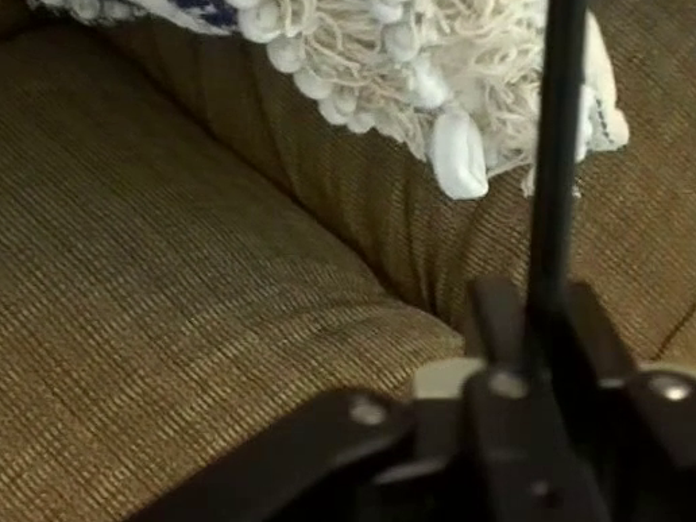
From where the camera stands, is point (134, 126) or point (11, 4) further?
point (11, 4)

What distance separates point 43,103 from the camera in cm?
60.2

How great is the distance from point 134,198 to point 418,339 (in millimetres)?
179

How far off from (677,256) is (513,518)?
0.503 metres

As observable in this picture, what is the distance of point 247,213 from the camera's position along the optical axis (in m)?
0.562

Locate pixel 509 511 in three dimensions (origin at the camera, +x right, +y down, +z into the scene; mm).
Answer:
(15, 24, 95)

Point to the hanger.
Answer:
(571, 10)

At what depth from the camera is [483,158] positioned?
396mm

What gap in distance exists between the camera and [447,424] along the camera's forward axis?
129 mm

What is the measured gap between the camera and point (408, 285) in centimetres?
54.5

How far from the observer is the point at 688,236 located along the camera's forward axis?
1.859 feet

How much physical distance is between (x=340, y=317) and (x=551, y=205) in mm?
378

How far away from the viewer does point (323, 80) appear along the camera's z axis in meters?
0.374

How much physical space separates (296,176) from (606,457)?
0.439 m

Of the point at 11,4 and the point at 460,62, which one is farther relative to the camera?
the point at 11,4

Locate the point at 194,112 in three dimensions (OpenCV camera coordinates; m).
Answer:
(-0.093, -0.090, 0.598)

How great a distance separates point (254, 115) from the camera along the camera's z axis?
0.563 meters
